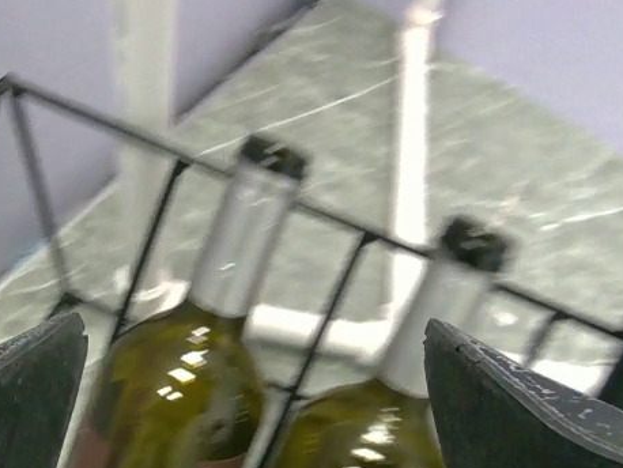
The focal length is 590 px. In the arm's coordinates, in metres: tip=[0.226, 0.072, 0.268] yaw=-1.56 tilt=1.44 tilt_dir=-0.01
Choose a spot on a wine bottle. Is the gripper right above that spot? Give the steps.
Wine bottle: at (172, 415)
Going straight down, the gripper lands at: (217, 430)
Offset right in the picture: about -0.018 m
Offset up in the picture: about 0.004 m
Picture right, in the arm's axes = (cos(yaw), sin(yaw)) = (cos(-1.56), sin(-1.56)) = (0.011, -1.000)
Picture up, in the arm's axes = (-sin(yaw), cos(yaw)) = (1.000, 0.011)
Move = offset right * picture right + offset up * picture up = -0.018 * (0.011, -1.000) + 0.004 * (1.000, 0.011) = (0.004, 0.018) m
Goal = tip + move = (0.226, 0.072) + (0.004, 0.018) = (0.230, 0.090) m
Length of the move = sqrt(0.004^2 + 0.018^2) = 0.018 m
Lined up (within 0.02 m)? 0.018 < 0.02, so yes
